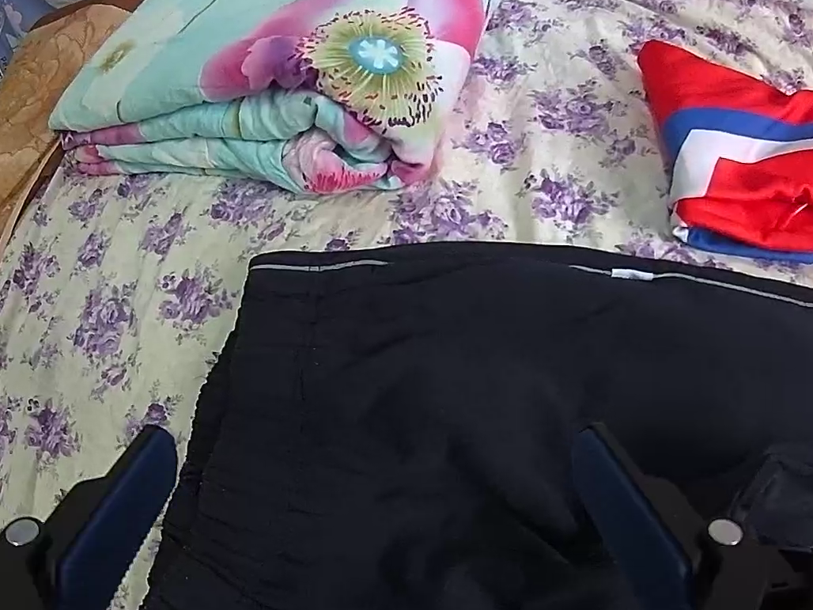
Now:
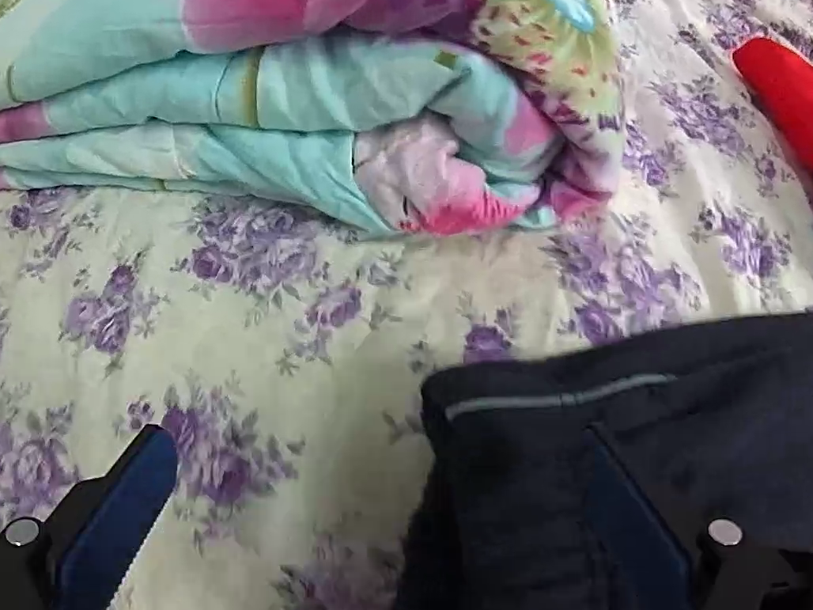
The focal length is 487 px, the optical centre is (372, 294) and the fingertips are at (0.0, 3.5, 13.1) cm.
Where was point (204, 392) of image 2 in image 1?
[201, 269]
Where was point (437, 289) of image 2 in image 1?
[323, 222]
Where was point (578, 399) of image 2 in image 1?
[321, 269]
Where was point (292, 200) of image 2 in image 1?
[263, 178]
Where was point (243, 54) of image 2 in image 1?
[234, 101]
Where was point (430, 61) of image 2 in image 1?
[302, 102]
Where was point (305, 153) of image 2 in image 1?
[262, 151]
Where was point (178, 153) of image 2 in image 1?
[208, 154]
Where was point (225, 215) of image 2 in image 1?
[234, 188]
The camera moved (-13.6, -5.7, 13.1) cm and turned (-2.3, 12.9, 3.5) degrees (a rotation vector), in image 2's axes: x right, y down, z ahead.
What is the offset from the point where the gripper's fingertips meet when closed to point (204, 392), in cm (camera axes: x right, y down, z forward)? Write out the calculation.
Same point in image 1: (201, 269)
Lens distortion: small
Without the rotation = (201, 269) rotated by (2.3, -12.9, -3.5) degrees = (62, 261)
Disparity in x = 62 - 204 = -142 px
Pixels from centre = 62 - 372 = -310 px
Depth = (focal length * move right - pixels from centre * move ahead) / disparity = (487 * (-13.6) - (-310) * 13.1) / (-142) = (-6623.2 - (-4061)) / (-142) = -2562.2 / (-142) = 18.0 cm
Right of the camera ~ -6.6 cm
Down from the camera ~ 3.8 cm
From the fingertips = (right, down, depth) - fingertips = (-6.6, 3.8, 18.0) - (0.0, 3.5, 13.1) = (-6.6, 0.3, 4.9) cm
Would closing now pinch that exact spot? no
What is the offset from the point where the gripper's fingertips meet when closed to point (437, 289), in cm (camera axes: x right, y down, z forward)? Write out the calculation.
Same point in image 1: (323, 222)
Lens distortion: small
Without the rotation = (323, 222) rotated by (2.3, -12.9, -3.5) degrees = (202, 204)
Disparity in x = 202 - 437 = -235 px
Pixels from centre = 202 - 372 = -170 px
Depth = (focal length * move right - pixels from centre * move ahead) / disparity = (487 * (-13.6) - (-170) * 13.1) / (-235) = (-6623.2 - (-2227)) / (-235) = -4396.2 / (-235) = 18.7 cm
Right of the camera = (x - centre x) * depth / focal length = (437 - 372) * 18.7 / 487 = 2.5 cm
Down from the camera = (y - centre y) * depth / focal length = (289 - 294) * 18.7 / 487 = -0.2 cm
From the fingertips = (right, down, depth) - fingertips = (2.5, -0.2, 18.7) - (0.0, 3.5, 13.1) = (2.5, -3.7, 5.6) cm
Would closing now pinch that exact spot? no
